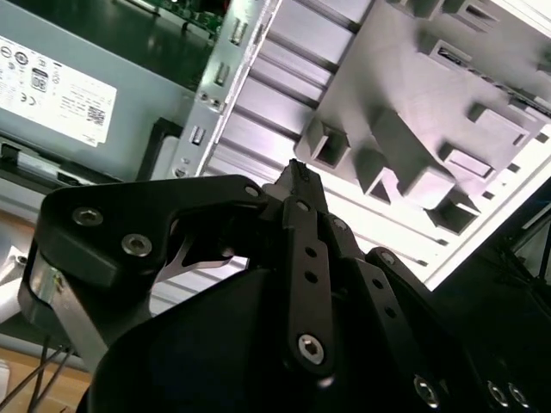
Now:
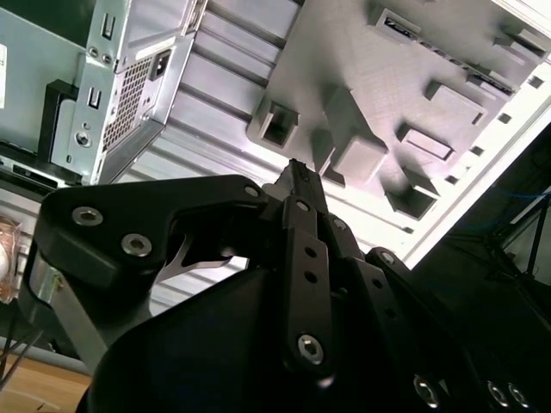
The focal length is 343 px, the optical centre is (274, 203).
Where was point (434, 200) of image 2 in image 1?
[475, 217]
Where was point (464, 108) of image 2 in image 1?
[506, 130]
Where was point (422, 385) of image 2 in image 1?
on the gripper
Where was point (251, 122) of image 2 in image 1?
[300, 142]
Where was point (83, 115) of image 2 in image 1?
[185, 151]
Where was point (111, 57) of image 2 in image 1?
[220, 101]
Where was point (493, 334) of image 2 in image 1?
[502, 336]
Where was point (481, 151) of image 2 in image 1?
[518, 168]
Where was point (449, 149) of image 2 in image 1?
[489, 167]
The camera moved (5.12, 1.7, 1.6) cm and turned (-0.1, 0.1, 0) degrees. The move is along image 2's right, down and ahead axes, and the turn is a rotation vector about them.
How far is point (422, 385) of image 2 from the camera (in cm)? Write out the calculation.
Same point in image 1: it moves with the camera, so can't triangulate
Estimated depth: about 6.8 cm
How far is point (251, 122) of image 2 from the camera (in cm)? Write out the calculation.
Same point in image 1: (300, 142)
Lens distortion: small
With the camera's turn undone = (300, 142) rotated by (0.1, -0.1, 0) degrees = (299, 141)
Parallax in x = 299 - 251 = 48 px
Pixels from centre = 299 - 274 = 25 px
Depth = (focal length * move right - pixels from centre * move ahead) / parallax = (343 * 5.12 - 25 * 1.6) / 48 = (1756.16 - 40) / 48 = 1716.16 / 48 = 35.8 cm
